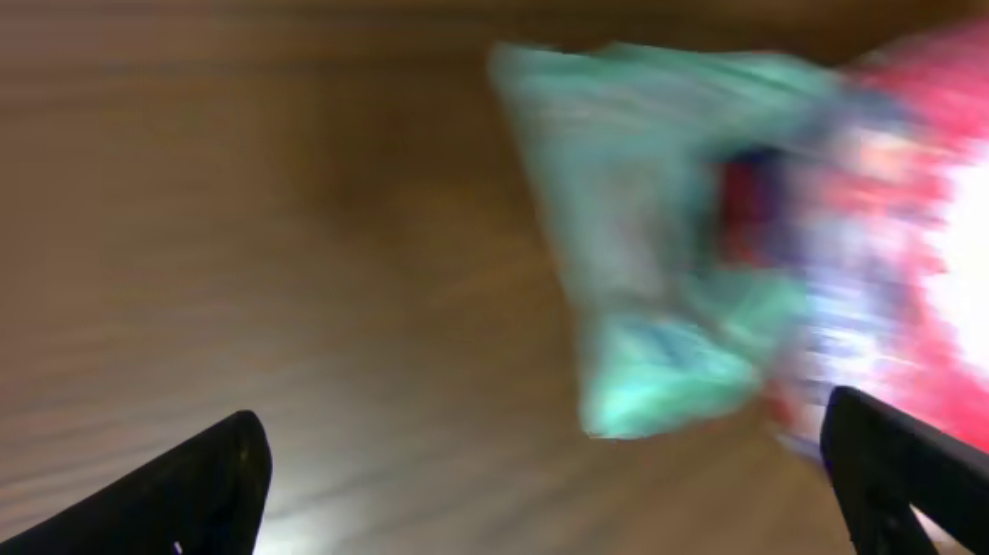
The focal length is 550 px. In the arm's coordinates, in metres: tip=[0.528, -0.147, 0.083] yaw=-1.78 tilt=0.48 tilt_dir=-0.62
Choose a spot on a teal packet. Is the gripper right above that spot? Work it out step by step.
Teal packet: at (630, 114)
Going straight down, the gripper lands at: (477, 357)
Error right in the image ≈ 0.052 m
Error up in the image ≈ 0.082 m
Image right, in the arm's axes = (cos(yaw), sin(yaw)) = (cos(-1.78), sin(-1.78)) = (-0.208, -0.978)
Image up, in the arm's axes = (-sin(yaw), cos(yaw)) = (0.978, -0.208)
Move = error right × image right + error up × image up = 0.052 × (-0.208, -0.978) + 0.082 × (0.978, -0.208) = (0.069, -0.068) m
New position = tip + move = (0.528, -0.147) + (0.069, -0.068) = (0.597, -0.215) m
Length of the move = √(0.069² + (-0.068)²) = 0.097 m
Lined up (within 0.02 m)? 0.097 ≥ 0.02, so no
